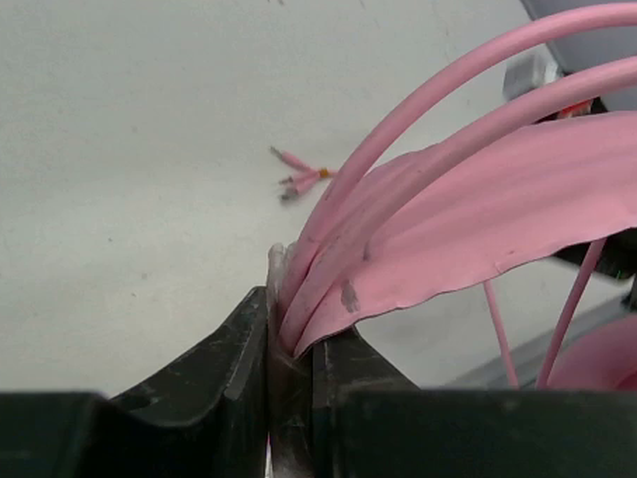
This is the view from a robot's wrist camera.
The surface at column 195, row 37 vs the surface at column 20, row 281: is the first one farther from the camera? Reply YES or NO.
YES.

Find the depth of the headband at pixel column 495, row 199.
10.9 cm.

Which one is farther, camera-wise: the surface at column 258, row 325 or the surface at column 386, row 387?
The surface at column 258, row 325.

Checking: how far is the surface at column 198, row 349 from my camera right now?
10.1 cm.

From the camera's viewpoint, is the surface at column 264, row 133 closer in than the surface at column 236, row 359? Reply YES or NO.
NO.

